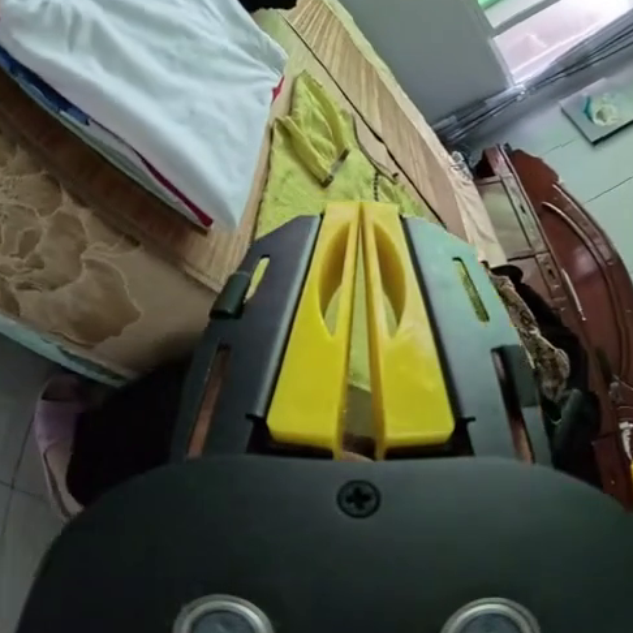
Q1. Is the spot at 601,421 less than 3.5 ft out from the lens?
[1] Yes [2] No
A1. 2

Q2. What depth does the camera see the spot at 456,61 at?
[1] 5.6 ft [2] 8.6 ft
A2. 2

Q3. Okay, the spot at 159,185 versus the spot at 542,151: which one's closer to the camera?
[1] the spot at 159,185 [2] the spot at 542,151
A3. 1

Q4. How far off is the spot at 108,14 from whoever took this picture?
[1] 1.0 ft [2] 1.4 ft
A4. 1

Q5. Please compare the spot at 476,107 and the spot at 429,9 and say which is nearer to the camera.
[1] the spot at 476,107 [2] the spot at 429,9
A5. 2

